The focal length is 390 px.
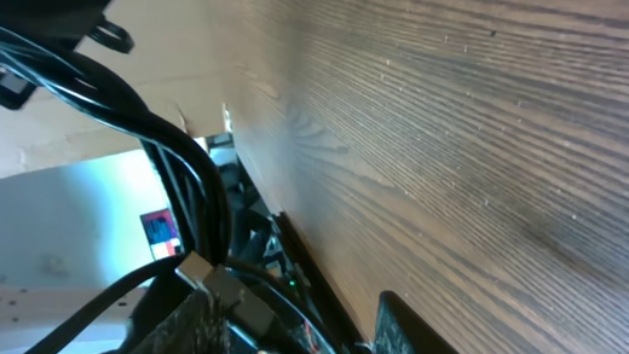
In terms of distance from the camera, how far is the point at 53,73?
0.12 meters

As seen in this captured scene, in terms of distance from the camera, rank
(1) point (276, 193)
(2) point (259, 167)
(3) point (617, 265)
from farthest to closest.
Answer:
1. (2) point (259, 167)
2. (1) point (276, 193)
3. (3) point (617, 265)

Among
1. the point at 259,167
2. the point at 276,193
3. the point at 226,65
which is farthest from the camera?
the point at 226,65

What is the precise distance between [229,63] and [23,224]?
267.5cm

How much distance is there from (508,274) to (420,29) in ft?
0.41

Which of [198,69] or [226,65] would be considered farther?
[198,69]

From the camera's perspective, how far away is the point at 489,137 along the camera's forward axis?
170 millimetres

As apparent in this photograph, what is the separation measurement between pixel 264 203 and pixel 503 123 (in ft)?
2.05

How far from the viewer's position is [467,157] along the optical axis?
0.608ft

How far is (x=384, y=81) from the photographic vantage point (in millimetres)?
238

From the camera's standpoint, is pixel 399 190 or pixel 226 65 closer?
pixel 399 190

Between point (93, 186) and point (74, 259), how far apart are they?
0.61m

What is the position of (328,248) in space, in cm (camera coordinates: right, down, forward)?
(1.5, 7.8, 43.6)

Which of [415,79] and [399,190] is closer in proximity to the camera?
[415,79]

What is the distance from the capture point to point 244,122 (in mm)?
747

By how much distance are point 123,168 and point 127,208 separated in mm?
317

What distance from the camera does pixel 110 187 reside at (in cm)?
274.5

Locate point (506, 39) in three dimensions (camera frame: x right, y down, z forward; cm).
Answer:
(7.3, -5.2, 14.8)

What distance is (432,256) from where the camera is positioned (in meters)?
0.24

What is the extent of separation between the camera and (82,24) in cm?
16.6

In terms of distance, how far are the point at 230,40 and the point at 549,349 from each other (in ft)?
2.17

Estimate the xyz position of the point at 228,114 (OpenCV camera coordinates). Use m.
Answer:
(-0.209, -0.152, 0.939)

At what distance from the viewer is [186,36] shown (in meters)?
0.83
